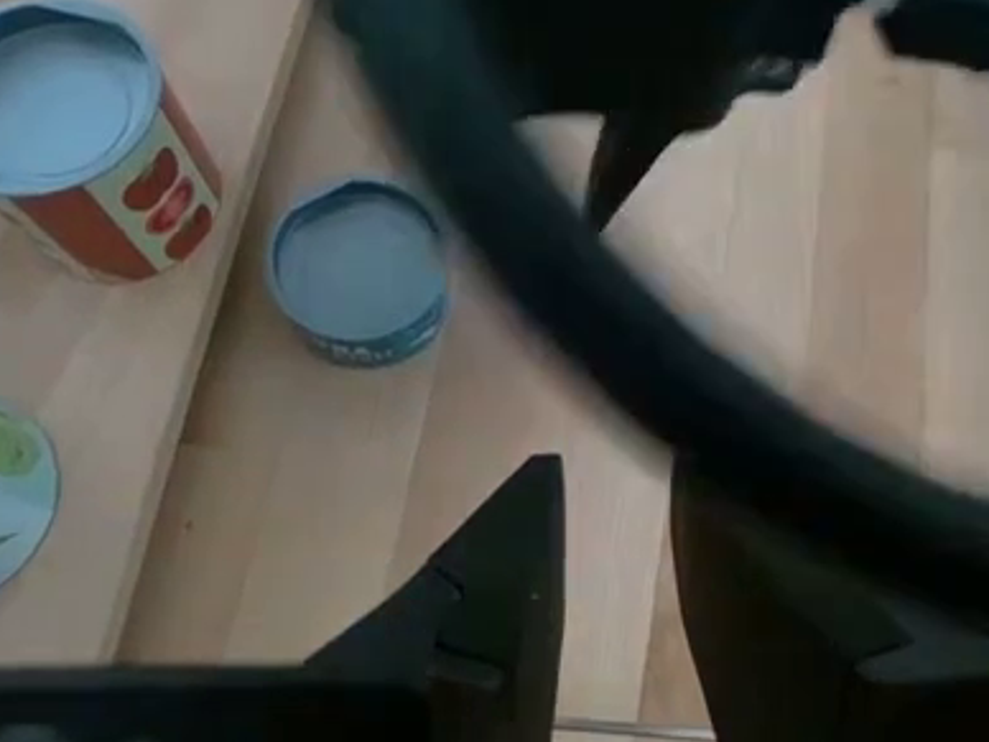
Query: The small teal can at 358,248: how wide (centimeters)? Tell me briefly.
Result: The small teal can at 358,248 measures 6.2 cm across.
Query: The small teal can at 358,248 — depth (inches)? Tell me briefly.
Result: In this image, the depth of the small teal can at 358,248 is roughly 11.7 in.
